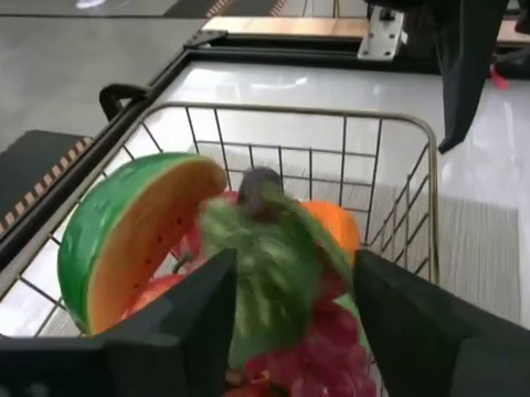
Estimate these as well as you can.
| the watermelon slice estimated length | 4 inches |
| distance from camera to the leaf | 5 inches |
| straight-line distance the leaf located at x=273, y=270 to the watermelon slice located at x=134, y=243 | 5 inches |
